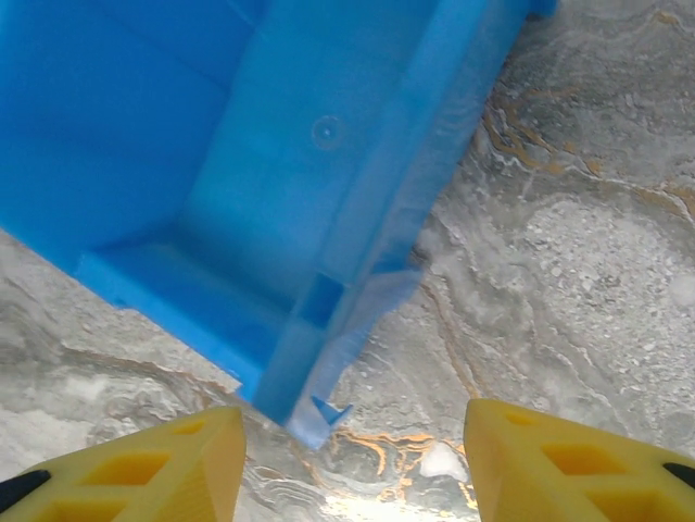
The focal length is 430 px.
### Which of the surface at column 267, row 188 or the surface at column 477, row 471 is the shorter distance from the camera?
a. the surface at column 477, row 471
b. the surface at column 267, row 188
a. the surface at column 477, row 471

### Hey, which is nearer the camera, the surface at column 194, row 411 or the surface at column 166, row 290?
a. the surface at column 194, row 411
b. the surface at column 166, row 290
b. the surface at column 166, row 290

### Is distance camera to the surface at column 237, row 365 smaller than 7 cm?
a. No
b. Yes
a. No

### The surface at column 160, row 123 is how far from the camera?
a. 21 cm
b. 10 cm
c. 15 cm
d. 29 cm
a. 21 cm

